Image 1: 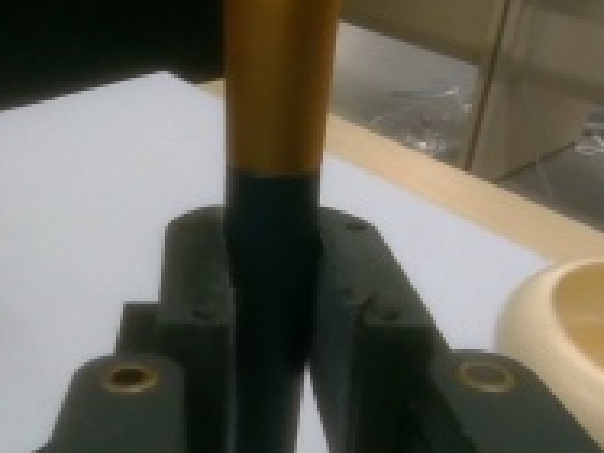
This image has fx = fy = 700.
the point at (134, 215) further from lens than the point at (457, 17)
no
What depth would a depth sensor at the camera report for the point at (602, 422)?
approx. 8.3 inches
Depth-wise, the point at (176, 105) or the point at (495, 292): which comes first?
the point at (495, 292)
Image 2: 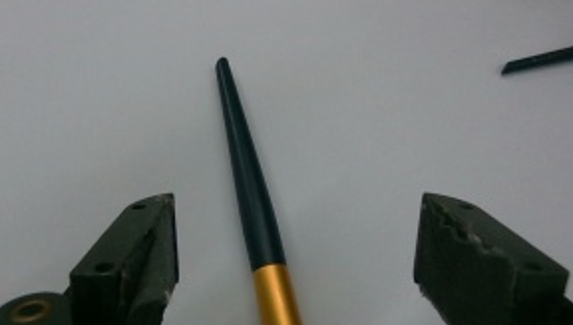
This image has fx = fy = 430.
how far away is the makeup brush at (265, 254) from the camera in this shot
approx. 6.1 inches
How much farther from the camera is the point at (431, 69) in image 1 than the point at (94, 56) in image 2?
85.3 inches
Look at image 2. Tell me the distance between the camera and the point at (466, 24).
approx. 9.4 inches
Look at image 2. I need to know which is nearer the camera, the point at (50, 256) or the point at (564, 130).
the point at (50, 256)
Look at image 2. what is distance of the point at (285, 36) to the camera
approx. 8.9 inches
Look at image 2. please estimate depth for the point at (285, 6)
approx. 9.4 inches
